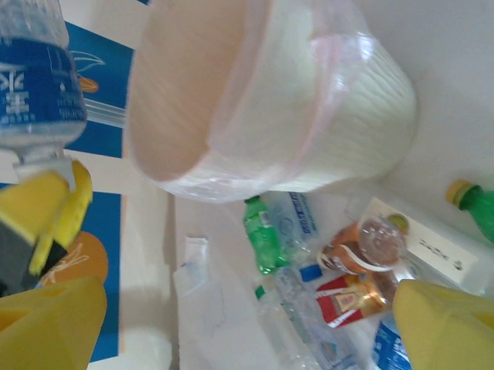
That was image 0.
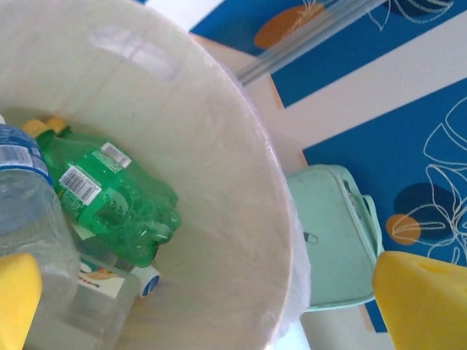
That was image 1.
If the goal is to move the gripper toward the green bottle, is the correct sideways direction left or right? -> Left.
